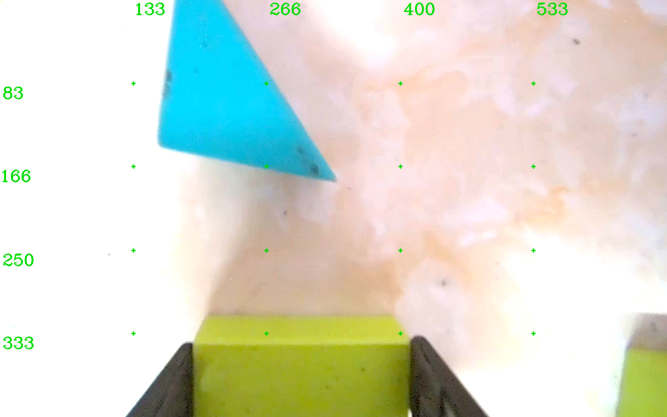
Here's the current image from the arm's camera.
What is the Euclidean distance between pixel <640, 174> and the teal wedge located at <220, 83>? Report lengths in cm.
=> 13.3 centimetres
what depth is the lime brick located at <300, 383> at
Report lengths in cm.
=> 9.1 centimetres
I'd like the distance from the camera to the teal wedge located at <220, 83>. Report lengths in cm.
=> 6.7 centimetres
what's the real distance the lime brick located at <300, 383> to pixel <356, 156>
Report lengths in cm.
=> 6.2 centimetres
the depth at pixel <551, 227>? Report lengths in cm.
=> 11.6 centimetres
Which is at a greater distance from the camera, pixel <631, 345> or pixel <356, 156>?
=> Pixel <631, 345>
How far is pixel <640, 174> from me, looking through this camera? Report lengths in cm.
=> 11.9 centimetres
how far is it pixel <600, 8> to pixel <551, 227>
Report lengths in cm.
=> 6.5 centimetres
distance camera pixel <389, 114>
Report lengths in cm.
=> 10.3 centimetres
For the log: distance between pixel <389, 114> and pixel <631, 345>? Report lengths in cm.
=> 10.7 centimetres
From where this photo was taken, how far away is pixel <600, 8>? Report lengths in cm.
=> 10.9 centimetres
